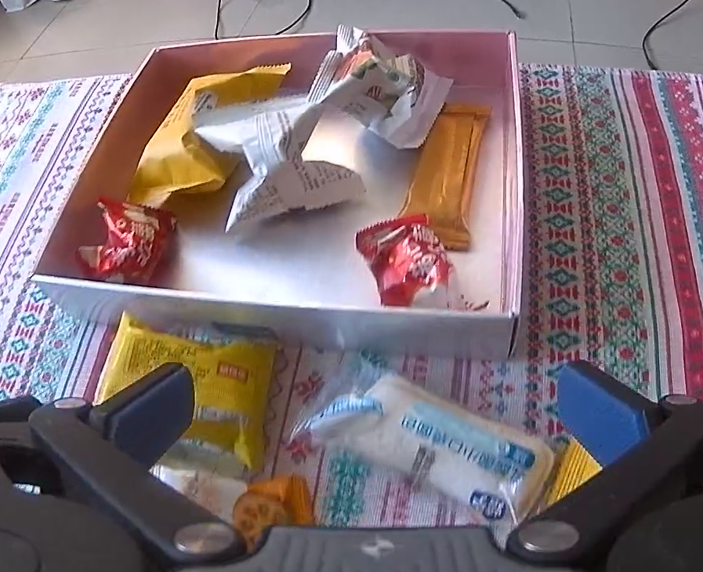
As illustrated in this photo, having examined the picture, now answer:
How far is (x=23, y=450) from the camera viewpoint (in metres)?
0.077

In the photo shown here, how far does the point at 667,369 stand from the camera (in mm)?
251

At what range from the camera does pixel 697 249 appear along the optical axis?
28.1 centimetres

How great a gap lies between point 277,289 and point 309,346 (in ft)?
0.144

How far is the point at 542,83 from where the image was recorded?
1.189 ft

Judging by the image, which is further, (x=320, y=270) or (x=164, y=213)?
(x=164, y=213)

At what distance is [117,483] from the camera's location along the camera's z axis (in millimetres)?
68

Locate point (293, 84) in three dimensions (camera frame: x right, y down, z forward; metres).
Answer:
(-0.041, -0.138, 0.385)

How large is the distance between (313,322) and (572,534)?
0.679 ft

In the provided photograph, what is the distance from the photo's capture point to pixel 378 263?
0.276 meters

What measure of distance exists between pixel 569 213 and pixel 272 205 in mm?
165

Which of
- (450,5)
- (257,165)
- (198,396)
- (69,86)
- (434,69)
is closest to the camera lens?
(198,396)

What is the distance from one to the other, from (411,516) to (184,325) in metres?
0.145

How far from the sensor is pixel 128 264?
30.1cm

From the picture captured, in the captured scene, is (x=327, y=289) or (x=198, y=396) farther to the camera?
(x=327, y=289)

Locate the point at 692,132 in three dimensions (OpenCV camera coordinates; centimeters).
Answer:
(22.1, -9.5, 32.2)

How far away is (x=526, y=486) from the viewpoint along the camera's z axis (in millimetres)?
220

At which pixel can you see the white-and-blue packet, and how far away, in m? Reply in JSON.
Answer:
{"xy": [450, 443], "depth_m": 0.229}
